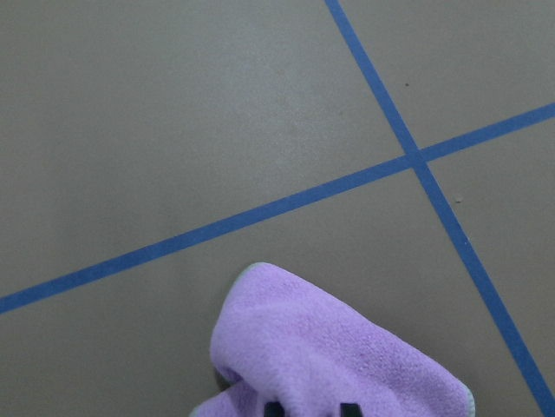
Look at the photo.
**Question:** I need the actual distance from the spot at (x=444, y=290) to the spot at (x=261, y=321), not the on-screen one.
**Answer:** Just about 11.6 centimeters.

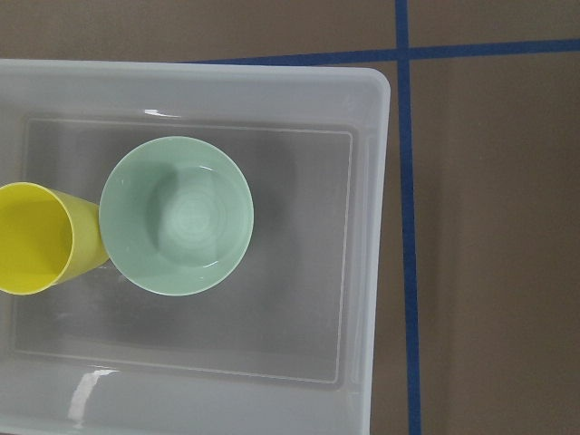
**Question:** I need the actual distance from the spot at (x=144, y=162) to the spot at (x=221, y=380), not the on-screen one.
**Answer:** Just about 18.9 centimeters.

